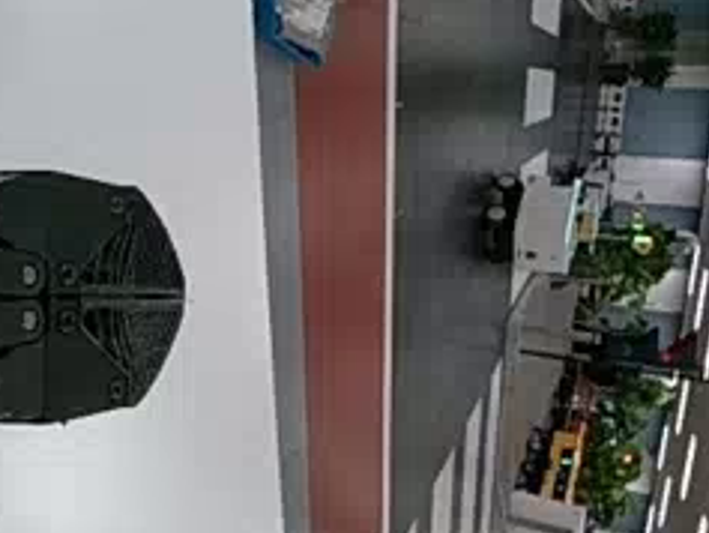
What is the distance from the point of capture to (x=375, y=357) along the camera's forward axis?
3.230 m

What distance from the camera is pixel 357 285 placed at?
2.901 metres

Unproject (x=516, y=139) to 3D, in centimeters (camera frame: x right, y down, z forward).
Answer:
(155.7, -121.6, 619.2)

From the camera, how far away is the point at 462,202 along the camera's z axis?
4.491 metres

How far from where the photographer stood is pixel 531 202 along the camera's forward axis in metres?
5.130

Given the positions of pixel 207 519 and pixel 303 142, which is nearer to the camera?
pixel 207 519

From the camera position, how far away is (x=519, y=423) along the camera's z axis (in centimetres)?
822.2

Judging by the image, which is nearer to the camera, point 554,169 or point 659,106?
point 554,169

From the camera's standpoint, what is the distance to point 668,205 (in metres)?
14.260

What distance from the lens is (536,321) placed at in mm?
8226

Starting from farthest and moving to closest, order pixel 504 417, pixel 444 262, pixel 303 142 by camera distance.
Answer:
pixel 504 417, pixel 444 262, pixel 303 142

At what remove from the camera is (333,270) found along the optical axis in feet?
8.636

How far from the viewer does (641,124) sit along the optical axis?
14.267 m

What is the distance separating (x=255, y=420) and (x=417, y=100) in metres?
3.021

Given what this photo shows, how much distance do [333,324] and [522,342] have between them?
522.8 centimetres

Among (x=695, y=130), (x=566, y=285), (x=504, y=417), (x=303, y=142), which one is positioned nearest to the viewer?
(x=303, y=142)

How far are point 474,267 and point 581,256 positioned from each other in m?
4.315

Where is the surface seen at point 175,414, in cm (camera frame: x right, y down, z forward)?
(-12.3, 10.3, 45.1)

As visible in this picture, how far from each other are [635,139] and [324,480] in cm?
1381.6

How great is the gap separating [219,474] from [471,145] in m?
4.263

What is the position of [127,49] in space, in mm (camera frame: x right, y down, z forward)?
(-125, -120, 373)

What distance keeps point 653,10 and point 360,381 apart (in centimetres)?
1343.3
